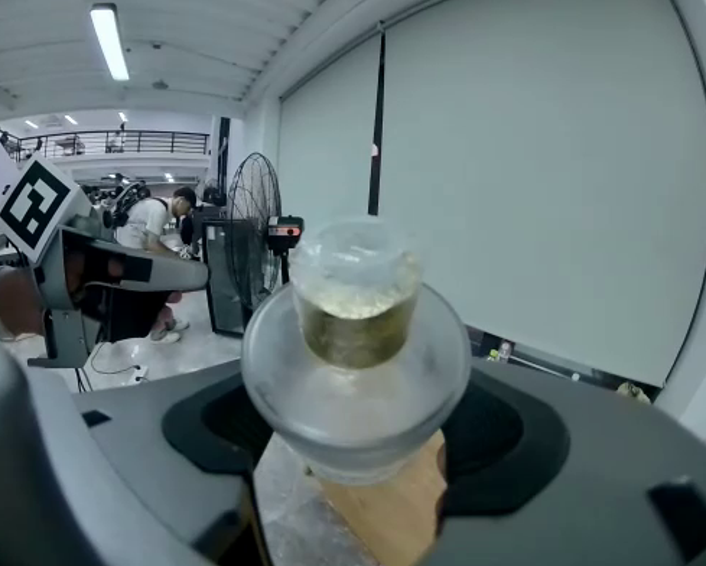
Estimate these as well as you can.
the point at <410, 77> depth ... 0.94 metres
sensor-to-point at <462, 90> distance ... 0.77 metres
the point at <365, 71> camera depth ... 1.15 metres
measured depth of the point at <188, 348> ... 1.63 metres
the point at <283, 143> vs the point at <350, 184> nearer ... the point at <350, 184>
the point at <181, 83> depth (from camera) ... 1.73 metres
